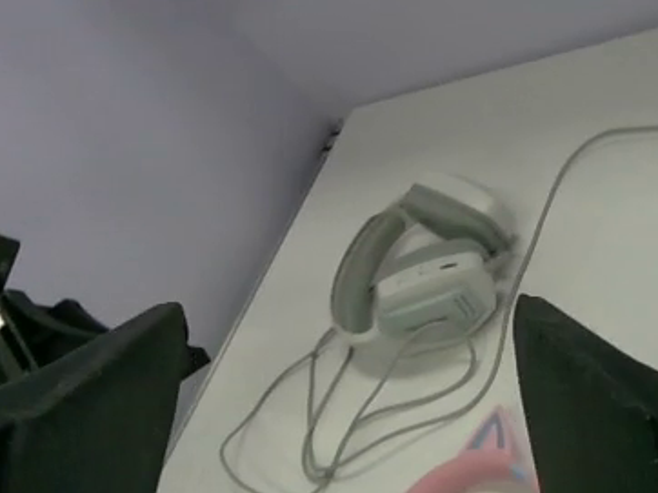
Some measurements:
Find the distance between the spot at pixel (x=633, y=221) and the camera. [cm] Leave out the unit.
59.4
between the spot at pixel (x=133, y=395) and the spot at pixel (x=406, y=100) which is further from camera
spot at pixel (x=406, y=100)
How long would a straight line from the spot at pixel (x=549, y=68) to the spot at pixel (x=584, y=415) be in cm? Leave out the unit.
76.2
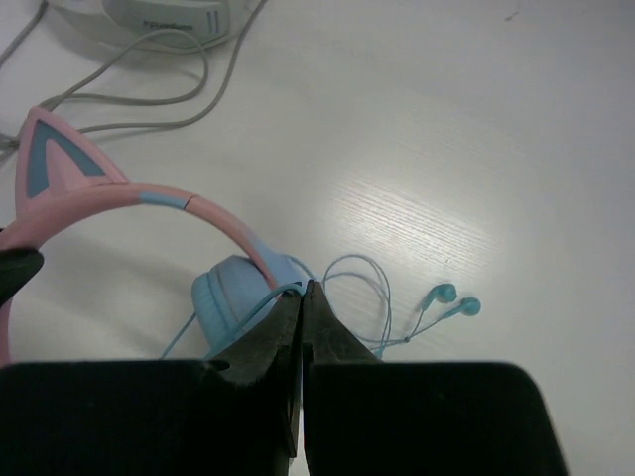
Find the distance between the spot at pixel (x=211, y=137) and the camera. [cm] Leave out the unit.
35.9
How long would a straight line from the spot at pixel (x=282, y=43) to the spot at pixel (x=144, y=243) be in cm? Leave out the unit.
23.0
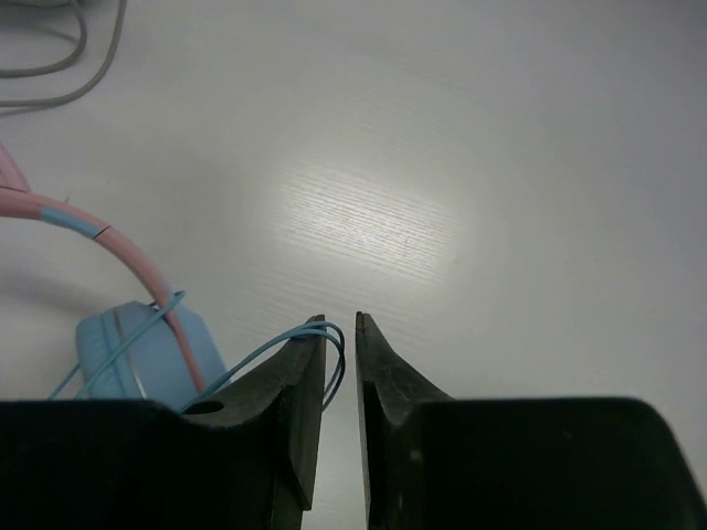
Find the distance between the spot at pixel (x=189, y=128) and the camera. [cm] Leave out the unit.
32.7
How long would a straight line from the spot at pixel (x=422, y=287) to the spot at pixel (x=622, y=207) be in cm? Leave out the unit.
22.7
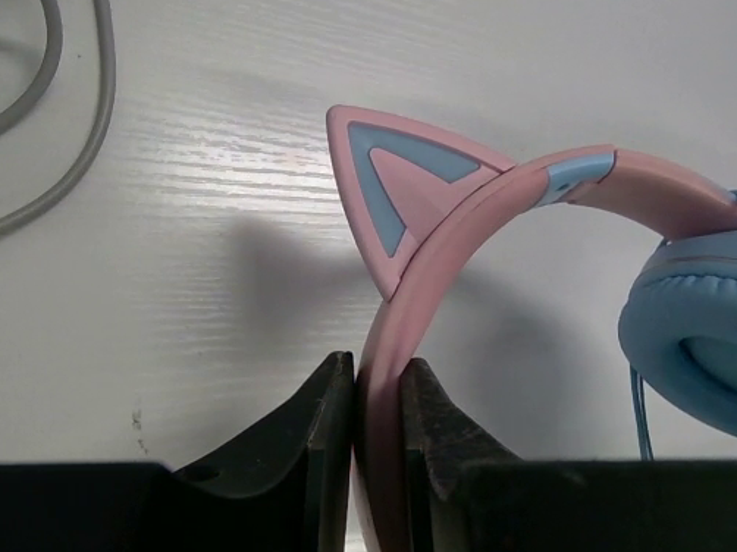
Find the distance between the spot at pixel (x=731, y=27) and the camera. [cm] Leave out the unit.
32.5
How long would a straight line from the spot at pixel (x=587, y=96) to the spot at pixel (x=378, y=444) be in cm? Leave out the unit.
21.8
